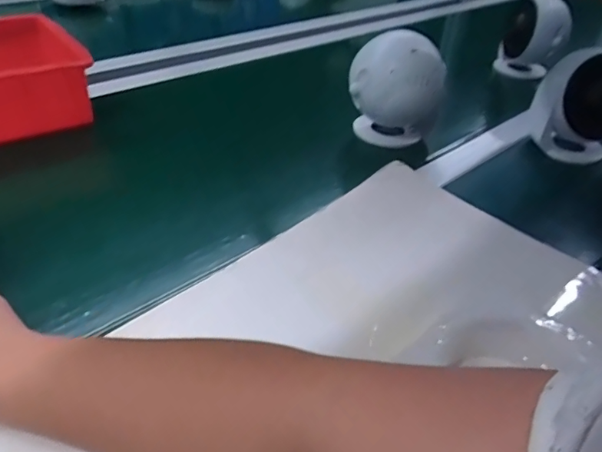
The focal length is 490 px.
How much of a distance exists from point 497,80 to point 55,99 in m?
0.77

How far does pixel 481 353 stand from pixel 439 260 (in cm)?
20.7

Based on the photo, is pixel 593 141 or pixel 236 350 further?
pixel 593 141

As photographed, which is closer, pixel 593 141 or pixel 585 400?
pixel 585 400

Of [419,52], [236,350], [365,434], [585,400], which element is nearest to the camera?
[585,400]

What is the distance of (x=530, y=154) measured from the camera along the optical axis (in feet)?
2.27

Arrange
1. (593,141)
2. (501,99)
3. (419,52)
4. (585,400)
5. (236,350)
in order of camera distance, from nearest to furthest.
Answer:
(585,400) < (236,350) < (419,52) < (593,141) < (501,99)

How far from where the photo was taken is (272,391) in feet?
0.77

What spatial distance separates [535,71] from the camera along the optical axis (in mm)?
862

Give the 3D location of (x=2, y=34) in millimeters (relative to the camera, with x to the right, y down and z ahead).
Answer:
(-374, -240, 615)

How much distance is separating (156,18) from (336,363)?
88.99 inches

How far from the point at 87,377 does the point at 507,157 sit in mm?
673

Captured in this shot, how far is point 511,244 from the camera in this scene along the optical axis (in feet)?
1.68

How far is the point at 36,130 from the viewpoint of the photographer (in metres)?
0.58

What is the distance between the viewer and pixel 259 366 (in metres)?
0.25

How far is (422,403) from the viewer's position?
0.734 ft

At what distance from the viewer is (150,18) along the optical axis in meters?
2.18

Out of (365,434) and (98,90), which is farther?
(98,90)

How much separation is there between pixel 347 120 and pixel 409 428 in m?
0.48

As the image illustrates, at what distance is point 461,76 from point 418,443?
1.04m

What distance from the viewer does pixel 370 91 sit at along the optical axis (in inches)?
22.95

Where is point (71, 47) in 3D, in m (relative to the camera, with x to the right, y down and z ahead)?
(-0.276, -0.215, 0.591)

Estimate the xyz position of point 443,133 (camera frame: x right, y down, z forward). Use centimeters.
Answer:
(27.4, -17.8, 94.4)
